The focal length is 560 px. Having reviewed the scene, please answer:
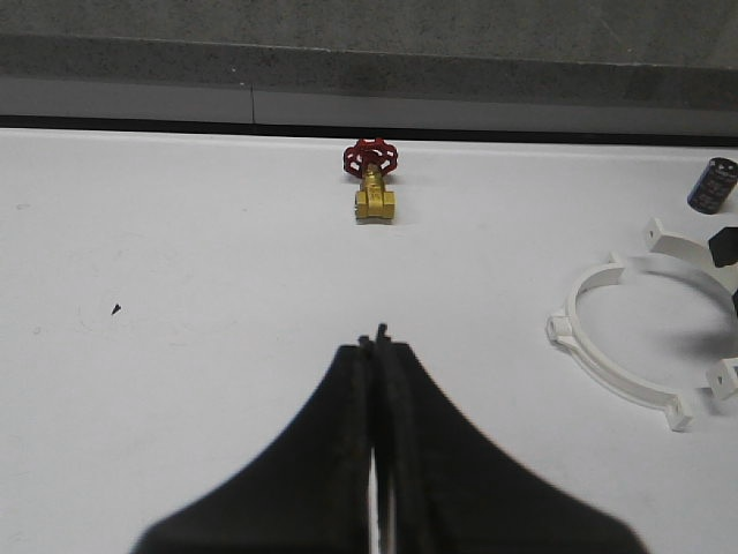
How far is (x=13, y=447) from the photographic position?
1.104 feet

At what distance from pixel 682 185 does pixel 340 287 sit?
14.88 inches

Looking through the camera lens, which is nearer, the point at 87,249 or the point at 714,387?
the point at 714,387

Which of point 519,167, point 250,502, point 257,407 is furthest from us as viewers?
point 519,167

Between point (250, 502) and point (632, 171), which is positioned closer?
point (250, 502)

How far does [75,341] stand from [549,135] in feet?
1.62

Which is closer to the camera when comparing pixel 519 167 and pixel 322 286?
pixel 322 286

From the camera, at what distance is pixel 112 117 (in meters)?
0.57

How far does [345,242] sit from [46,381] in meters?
0.24

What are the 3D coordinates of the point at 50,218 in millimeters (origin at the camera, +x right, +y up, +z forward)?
(-267, 27, 477)

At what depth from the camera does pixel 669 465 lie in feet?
1.18

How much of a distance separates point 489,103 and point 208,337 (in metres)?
0.36

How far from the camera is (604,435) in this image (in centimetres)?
37.1

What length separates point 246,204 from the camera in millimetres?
510

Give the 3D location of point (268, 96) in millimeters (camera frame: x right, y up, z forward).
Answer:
(-101, 153, 561)

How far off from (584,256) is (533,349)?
0.12 m

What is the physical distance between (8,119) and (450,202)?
0.44 m

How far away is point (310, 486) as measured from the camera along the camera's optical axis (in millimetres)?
68

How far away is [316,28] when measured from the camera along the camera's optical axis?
55.3cm

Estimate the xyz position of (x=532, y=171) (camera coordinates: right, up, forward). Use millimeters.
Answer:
(165, 81, 578)

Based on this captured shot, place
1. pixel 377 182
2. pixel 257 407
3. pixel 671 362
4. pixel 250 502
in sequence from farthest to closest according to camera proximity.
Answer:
pixel 377 182 → pixel 671 362 → pixel 257 407 → pixel 250 502

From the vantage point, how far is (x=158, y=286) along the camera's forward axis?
0.43 metres

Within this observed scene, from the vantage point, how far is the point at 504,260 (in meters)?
0.48
